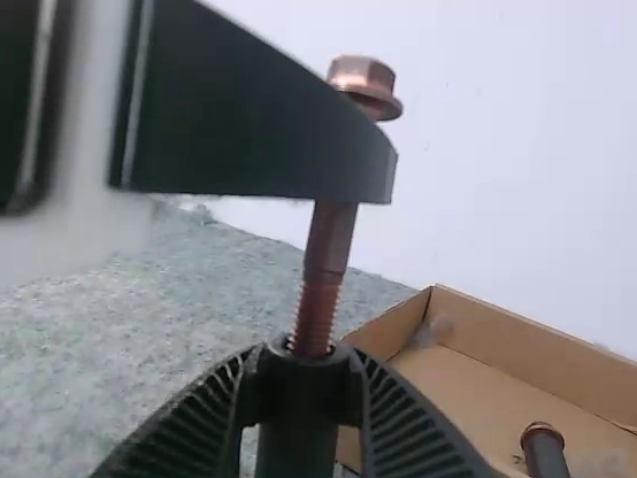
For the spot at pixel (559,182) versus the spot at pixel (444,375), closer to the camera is the spot at pixel (444,375).
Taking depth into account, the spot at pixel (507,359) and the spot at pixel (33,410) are 0.275 meters apart.
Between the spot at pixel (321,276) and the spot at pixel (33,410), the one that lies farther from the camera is the spot at pixel (33,410).
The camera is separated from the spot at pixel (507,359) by 0.340 meters.
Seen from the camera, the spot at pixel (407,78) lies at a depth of 0.449 meters.
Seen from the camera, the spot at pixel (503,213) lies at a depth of 0.433 meters.
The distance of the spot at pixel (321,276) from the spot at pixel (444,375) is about 0.248 meters.
